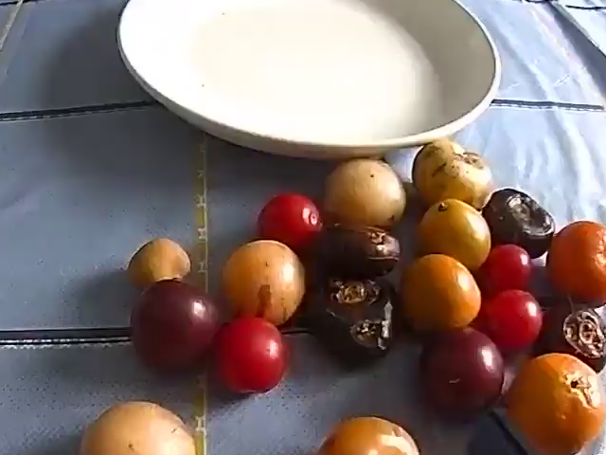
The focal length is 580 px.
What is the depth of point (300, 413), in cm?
24.5
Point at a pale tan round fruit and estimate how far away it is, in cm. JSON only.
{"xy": [138, 448], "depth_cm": 20.5}
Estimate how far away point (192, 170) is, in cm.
32.9
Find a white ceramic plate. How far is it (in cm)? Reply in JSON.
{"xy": [291, 50], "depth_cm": 39.0}
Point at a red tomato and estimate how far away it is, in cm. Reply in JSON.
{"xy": [248, 346], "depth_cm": 23.5}
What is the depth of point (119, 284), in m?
0.284
